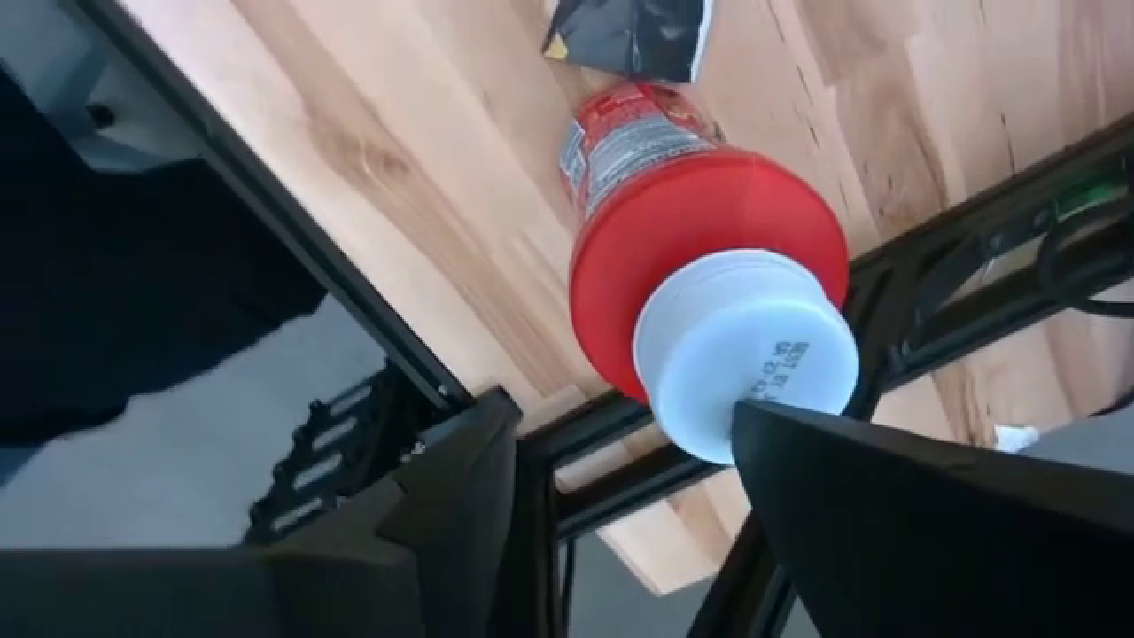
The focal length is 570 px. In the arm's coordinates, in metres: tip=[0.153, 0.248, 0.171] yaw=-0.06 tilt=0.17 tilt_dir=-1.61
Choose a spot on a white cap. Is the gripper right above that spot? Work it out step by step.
White cap: pixel (716, 282)
Going straight down, the gripper lands at: (615, 341)
Offset right in the picture ≈ 0.016 m
Offset up in the picture ≈ 0.024 m
Picture right, in the arm's axes = (cos(yaw), sin(yaw)) = (cos(-0.06), sin(-0.06)) = (0.998, -0.060)
Picture up, in the arm's axes = (-sin(yaw), cos(yaw)) = (0.060, 0.998)
Move = offset right · picture right + offset up · picture up = 0.016 · (0.998, -0.060) + 0.024 · (0.060, 0.998) = (0.017, 0.023) m
Goal = tip + move = (0.153, 0.248) + (0.017, 0.023) = (0.170, 0.271) m
Distance to move = √(0.017² + 0.023²) = 0.029 m
Lined up (within 0.02 m)? 0.029 ≥ 0.02, so no
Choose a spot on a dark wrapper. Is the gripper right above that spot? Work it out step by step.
Dark wrapper: pixel (622, 36)
Going straight down, the gripper lands at: (615, 341)
Offset right in the picture ≈ 0.011 m
Offset up in the picture ≈ 0.054 m
Picture right, in the arm's axes = (cos(yaw), sin(yaw)) = (cos(-0.06), sin(-0.06)) = (0.998, -0.060)
Picture up, in the arm's axes = (-sin(yaw), cos(yaw)) = (0.060, 0.998)
Move = offset right · picture right + offset up · picture up = 0.011 · (0.998, -0.060) + 0.054 · (0.060, 0.998) = (0.014, 0.053) m
Goal = tip + move = (0.153, 0.248) + (0.014, 0.053) = (0.167, 0.301) m
Distance to move = √(0.014² + 0.053²) = 0.055 m
Lined up (within 0.02 m)? 0.055 ≥ 0.02, so no
